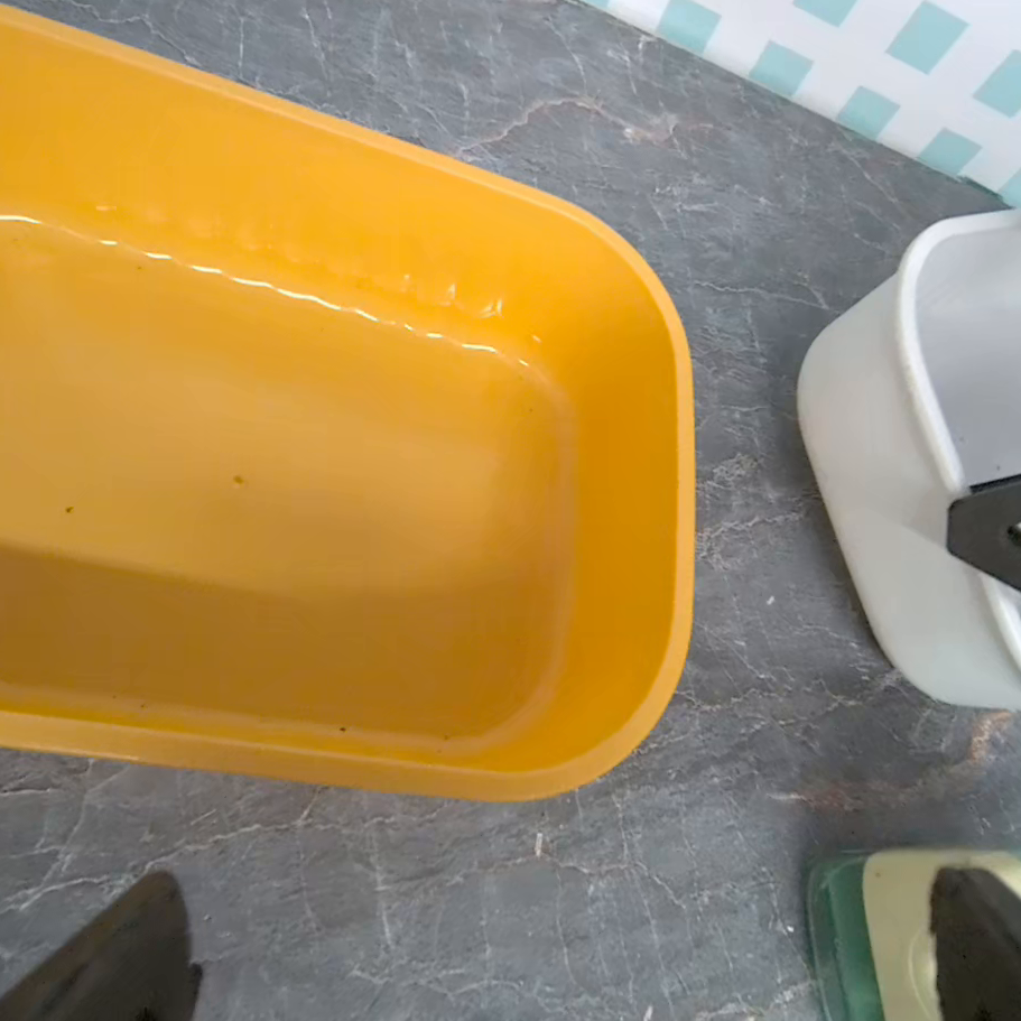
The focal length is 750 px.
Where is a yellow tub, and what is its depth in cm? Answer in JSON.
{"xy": [30, 396], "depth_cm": 21.8}
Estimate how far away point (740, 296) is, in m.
0.34
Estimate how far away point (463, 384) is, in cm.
26.7
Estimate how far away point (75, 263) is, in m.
0.23
